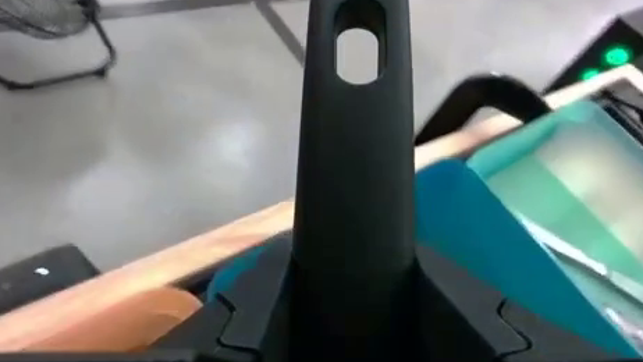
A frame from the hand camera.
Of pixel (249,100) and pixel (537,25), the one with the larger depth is pixel (537,25).
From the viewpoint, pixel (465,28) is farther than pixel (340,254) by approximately 2.43m.
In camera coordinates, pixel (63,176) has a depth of 1.24m.
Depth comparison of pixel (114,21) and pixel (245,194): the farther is pixel (114,21).
